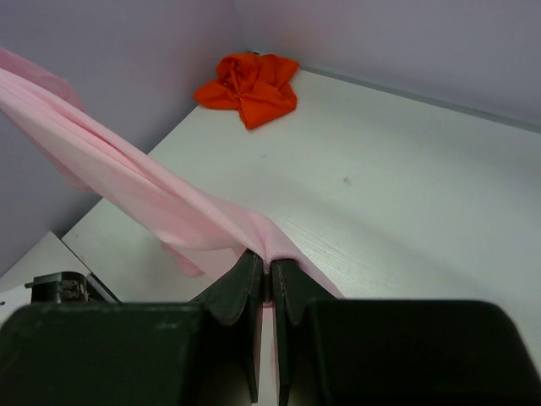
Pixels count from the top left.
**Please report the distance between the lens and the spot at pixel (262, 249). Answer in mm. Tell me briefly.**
About 131 millimeters from the camera.

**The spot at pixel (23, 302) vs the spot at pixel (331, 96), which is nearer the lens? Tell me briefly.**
The spot at pixel (23, 302) is nearer the lens.

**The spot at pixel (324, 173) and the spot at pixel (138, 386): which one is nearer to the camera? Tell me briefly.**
Pretty sure it's the spot at pixel (138, 386).

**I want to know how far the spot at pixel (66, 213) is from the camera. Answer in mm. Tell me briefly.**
It's roughly 773 millimeters from the lens.

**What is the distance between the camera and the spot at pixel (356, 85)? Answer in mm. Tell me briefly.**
I'd estimate 790 millimeters.

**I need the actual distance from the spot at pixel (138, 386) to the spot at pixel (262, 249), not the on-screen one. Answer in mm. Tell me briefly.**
I get 99 millimeters.

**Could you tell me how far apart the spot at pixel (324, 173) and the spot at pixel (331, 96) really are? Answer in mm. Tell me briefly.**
The distance is about 232 millimeters.

